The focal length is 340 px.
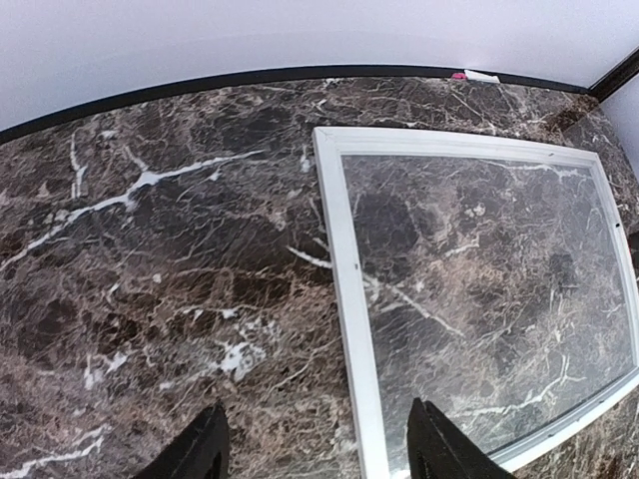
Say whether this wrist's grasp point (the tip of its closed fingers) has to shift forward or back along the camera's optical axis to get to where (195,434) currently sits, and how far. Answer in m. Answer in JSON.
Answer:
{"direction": "back", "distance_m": 0.020}

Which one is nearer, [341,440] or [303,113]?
[341,440]

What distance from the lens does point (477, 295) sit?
0.285 metres

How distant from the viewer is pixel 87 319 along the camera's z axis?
8.67 inches

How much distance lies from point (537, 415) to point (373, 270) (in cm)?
23.3

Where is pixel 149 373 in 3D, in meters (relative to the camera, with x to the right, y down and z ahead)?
(-0.118, 0.097, 0.219)

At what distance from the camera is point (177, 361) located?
22.6 centimetres

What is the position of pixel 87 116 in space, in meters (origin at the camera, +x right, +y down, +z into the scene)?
(-0.217, -0.121, 0.269)

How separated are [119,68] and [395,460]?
0.421 metres

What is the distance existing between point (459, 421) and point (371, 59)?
0.380m

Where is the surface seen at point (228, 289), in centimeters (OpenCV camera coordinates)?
(-6.1, 3.6, 24.8)

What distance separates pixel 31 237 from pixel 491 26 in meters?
0.532

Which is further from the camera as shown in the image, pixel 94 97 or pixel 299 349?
pixel 94 97

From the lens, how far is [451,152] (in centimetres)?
31.8

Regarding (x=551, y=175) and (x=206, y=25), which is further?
(x=551, y=175)

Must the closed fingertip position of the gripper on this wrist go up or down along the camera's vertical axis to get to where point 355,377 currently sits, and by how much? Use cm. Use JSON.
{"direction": "down", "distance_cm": 4.5}

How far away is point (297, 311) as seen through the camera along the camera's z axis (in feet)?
0.830

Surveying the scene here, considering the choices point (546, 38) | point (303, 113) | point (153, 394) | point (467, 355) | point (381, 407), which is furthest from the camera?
point (546, 38)

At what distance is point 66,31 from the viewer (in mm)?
199

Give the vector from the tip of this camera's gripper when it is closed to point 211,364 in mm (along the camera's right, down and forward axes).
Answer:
(-75, 36, 138)

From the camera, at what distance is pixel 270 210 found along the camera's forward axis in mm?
272

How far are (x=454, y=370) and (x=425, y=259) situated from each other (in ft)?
0.328

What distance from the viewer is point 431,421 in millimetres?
75

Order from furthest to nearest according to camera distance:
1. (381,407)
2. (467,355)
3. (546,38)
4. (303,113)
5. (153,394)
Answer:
1. (546,38)
2. (303,113)
3. (467,355)
4. (381,407)
5. (153,394)

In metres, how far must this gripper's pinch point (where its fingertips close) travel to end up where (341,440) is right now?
0.169

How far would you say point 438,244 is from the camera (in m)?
0.291

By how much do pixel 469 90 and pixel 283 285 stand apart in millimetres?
328
